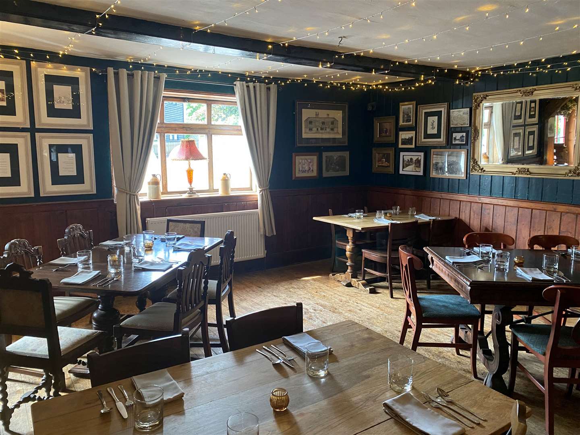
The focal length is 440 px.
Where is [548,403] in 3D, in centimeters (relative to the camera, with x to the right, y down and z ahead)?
(152, 109, 256)

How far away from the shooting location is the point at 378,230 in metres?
5.95

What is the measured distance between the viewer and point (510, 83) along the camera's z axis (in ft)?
17.4

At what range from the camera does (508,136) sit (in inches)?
210

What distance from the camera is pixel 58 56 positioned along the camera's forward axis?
4.65 metres

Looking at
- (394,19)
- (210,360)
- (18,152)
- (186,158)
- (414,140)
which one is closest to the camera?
(210,360)

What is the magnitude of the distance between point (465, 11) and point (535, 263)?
78.3 inches

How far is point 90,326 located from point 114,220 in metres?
1.39

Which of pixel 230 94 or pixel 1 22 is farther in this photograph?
pixel 230 94

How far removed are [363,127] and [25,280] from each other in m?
5.76

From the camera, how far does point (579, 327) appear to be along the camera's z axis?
249cm

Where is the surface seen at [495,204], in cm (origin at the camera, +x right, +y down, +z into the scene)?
(261, -17, 555)

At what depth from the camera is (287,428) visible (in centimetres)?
140

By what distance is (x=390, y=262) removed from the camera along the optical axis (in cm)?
526

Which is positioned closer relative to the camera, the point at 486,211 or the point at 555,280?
the point at 555,280

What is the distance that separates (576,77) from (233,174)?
4.32 metres

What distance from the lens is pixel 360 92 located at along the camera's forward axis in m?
7.10

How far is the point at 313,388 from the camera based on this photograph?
163 cm

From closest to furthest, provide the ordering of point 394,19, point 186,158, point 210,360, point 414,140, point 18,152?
point 210,360 < point 394,19 < point 18,152 < point 186,158 < point 414,140

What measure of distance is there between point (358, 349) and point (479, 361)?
7.07 feet

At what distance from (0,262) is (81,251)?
54cm

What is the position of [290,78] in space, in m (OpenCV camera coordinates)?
(0.01, -2.02, 6.35)

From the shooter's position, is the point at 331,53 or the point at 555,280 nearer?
the point at 555,280
